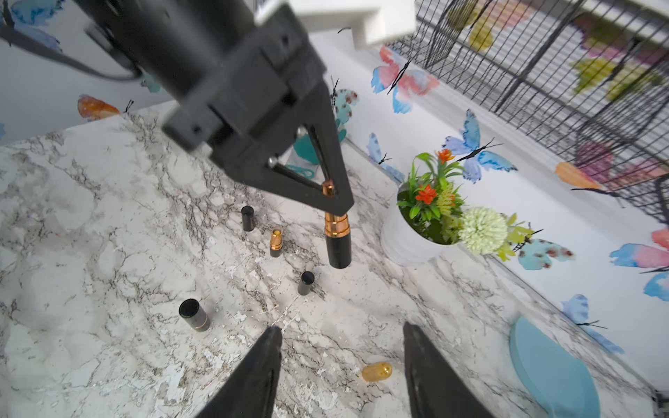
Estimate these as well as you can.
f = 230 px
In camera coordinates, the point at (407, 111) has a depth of 52.3 centimeters.
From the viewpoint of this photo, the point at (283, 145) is 10.5 centimeters away.
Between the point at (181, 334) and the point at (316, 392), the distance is 18.9 centimeters.
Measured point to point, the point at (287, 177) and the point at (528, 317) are 56.7 centimeters apart.
